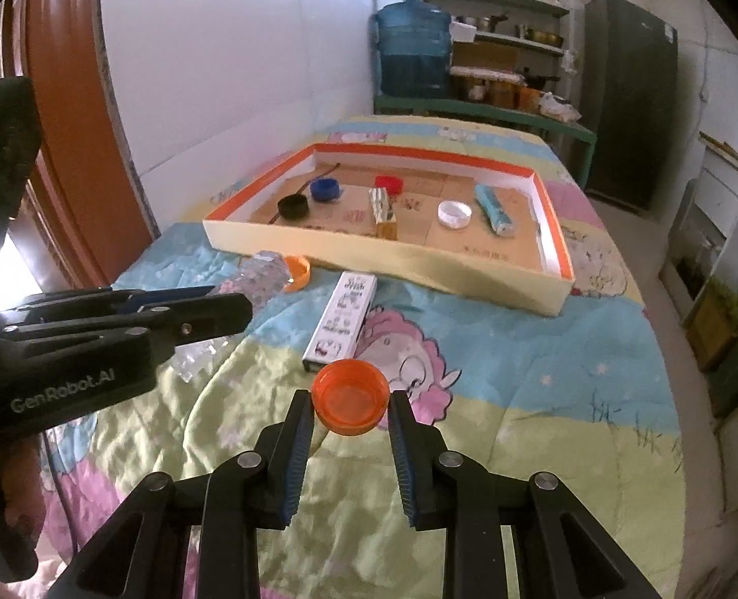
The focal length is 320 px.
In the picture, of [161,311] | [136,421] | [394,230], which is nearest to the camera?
[161,311]

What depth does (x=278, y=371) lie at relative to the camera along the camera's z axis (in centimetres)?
17.2

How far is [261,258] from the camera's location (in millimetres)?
157

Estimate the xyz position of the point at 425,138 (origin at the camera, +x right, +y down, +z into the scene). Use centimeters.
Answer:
(10.5, -29.4, 51.9)

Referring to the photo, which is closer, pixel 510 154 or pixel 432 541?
pixel 432 541

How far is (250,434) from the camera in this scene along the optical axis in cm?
14.3

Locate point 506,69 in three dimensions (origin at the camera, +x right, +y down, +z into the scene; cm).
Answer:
(52.4, -86.5, 86.8)

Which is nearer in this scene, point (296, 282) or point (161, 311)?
point (161, 311)

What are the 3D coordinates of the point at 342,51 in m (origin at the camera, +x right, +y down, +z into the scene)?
(-0.059, -0.663, 0.647)

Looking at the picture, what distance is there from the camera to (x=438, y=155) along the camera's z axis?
361 millimetres

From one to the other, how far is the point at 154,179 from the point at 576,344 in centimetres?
42.7

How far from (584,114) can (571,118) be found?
1.100m

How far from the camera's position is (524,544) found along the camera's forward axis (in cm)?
5.4

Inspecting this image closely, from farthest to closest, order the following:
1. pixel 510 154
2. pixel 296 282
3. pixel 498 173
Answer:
pixel 510 154 > pixel 498 173 > pixel 296 282

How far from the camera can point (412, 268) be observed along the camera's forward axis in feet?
0.693

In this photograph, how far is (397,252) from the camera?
0.207 metres

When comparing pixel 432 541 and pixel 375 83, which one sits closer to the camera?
pixel 432 541

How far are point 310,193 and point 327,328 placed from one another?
0.199 meters

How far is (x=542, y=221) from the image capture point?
27.0 centimetres

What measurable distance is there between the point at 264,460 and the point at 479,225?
0.874 feet

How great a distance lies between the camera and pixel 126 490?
111 mm

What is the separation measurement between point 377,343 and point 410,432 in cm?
9.5

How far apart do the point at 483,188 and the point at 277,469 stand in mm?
320
